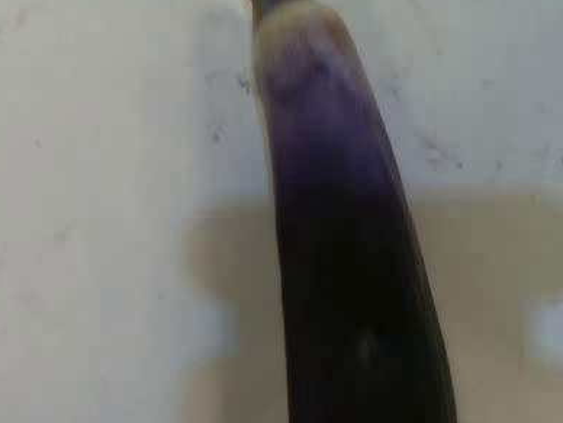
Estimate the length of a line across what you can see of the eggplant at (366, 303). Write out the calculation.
True size ≈ 3.3 cm
Endpoints: (282, 313), (431, 297)
Size in pixels = √((431 - 282)² + (313 - 297)²) = 150 px
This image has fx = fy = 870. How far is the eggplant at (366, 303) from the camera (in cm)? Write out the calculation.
Depth = focal length · true size / size in pixels = 870 · 3.3 / 150 = 19.1 cm
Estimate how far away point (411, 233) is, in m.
0.20
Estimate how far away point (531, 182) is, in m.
0.21
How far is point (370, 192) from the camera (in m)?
0.20
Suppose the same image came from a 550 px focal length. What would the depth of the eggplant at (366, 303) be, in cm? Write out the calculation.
Depth = focal length · true size / size in pixels = 550 · 3.3 / 150 = 12.1 cm
